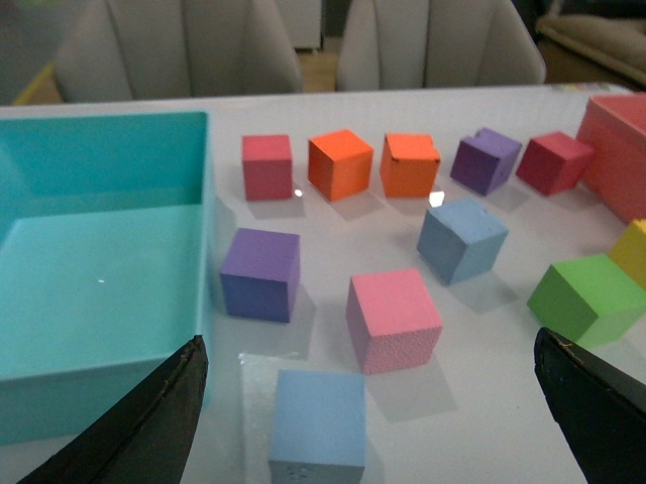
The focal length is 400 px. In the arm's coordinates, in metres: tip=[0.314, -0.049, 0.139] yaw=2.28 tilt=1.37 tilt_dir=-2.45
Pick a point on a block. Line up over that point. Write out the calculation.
Block: pixel (394, 318)
Going straight down, the gripper lands: below the image
Offset right in the image ~ 0.059 m
Offset up in the image ~ 0.134 m
Image right, in the arm's axes = (cos(yaw), sin(yaw)) = (cos(2.28), sin(2.28)) = (-0.651, 0.759)
Image up, in the arm's axes = (-sin(yaw), cos(yaw)) = (-0.759, -0.651)
Move = offset right * image right + offset up * image up = 0.059 * (-0.651, 0.759) + 0.134 * (-0.759, -0.651) = (-0.140, -0.042) m
New position = tip + move = (0.314, -0.049) + (-0.140, -0.042) = (0.174, -0.091) m
Length of the move = sqrt((-0.140)**2 + (-0.042)**2) = 0.146 m
Already lined up (within 0.02 m)? 0.146 >= 0.02, so no
